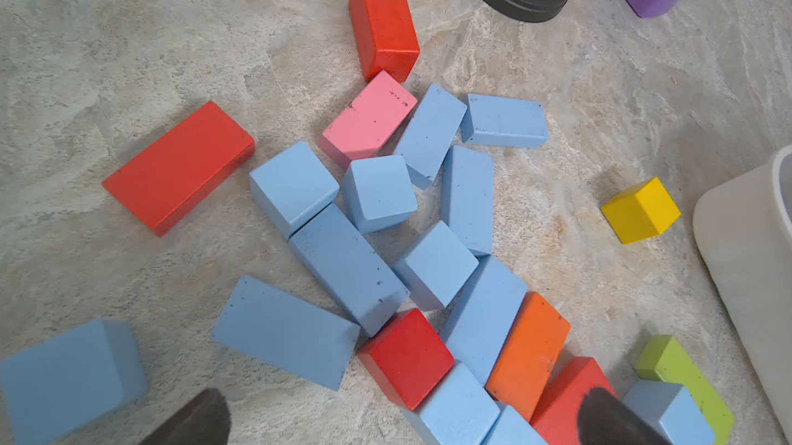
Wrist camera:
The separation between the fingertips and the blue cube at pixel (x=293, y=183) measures 102 mm.
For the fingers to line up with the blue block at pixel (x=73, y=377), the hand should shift 109 mm to the left.
